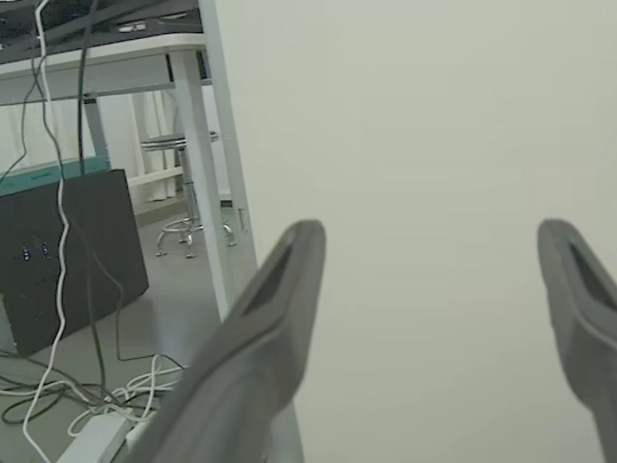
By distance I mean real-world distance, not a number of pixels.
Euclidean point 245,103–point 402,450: 610 mm
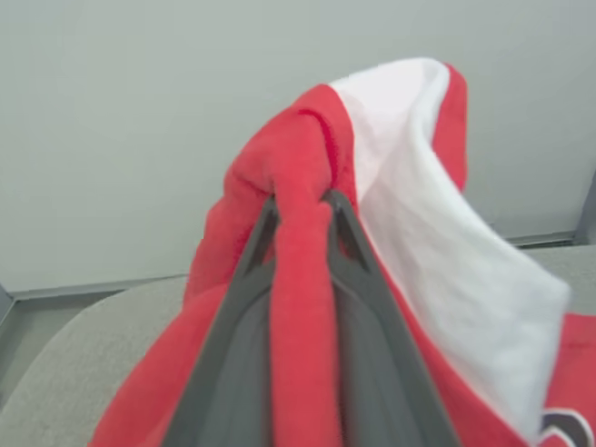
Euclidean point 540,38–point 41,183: 714 mm
